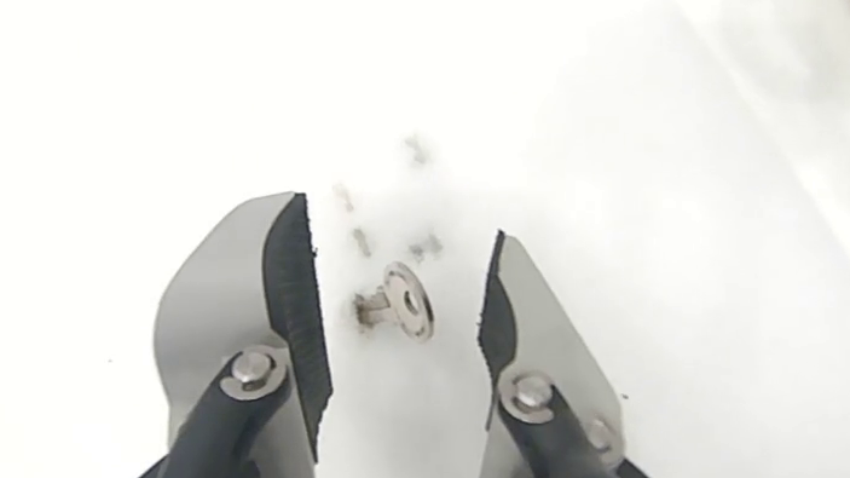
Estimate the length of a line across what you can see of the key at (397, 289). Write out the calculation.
Actual size ≈ 1.7 cm
Endpoints: (391, 325), (402, 264)
Size in pixels = √((402 − 391)² + (325 − 264)²) = 62 px
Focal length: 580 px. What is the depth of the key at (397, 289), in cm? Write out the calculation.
Distance = focal length × actual size / size in pixels = 580 × 1.7 / 62 = 15.9 cm
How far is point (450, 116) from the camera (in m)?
0.163
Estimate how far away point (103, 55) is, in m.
0.195
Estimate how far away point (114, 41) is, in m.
0.195
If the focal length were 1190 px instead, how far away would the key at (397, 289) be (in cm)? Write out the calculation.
Distance = focal length × actual size / size in pixels = 1190 × 1.7 / 62 = 32.6 cm
